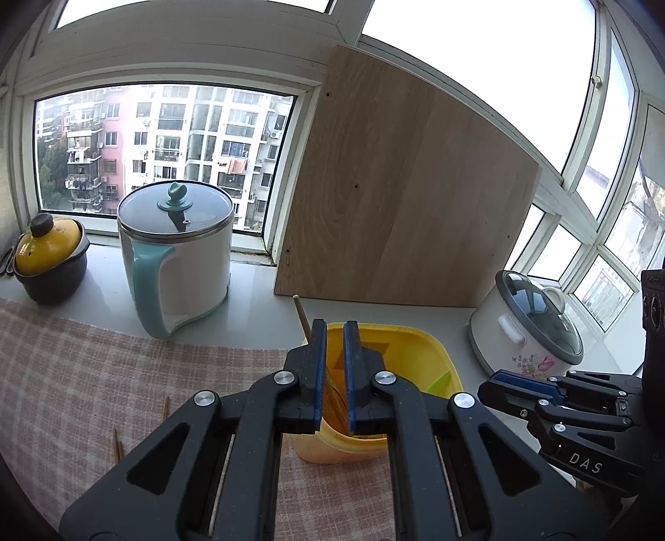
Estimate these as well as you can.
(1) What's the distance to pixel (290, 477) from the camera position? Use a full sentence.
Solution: From the viewpoint of this photo, pixel (290, 477) is 0.20 meters away.
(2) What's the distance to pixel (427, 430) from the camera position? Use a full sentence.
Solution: From the viewpoint of this photo, pixel (427, 430) is 0.05 meters away.
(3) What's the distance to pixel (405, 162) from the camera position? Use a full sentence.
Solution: From the viewpoint of this photo, pixel (405, 162) is 0.37 meters away.
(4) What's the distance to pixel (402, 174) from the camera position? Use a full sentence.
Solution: From the viewpoint of this photo, pixel (402, 174) is 0.38 meters away.
